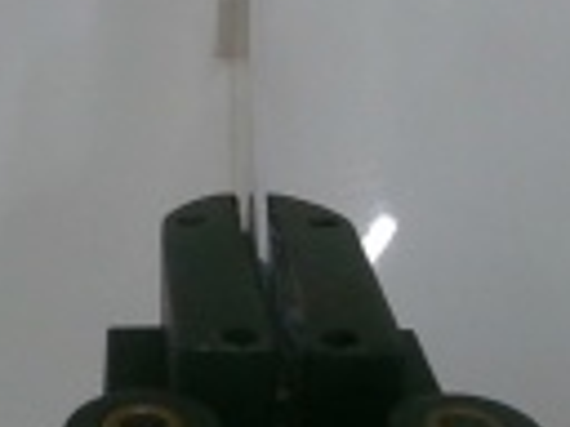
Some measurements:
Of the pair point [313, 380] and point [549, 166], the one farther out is point [549, 166].
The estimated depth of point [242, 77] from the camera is 19.5 cm.
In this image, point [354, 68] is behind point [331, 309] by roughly 10.8 cm.
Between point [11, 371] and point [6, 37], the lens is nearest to point [11, 371].
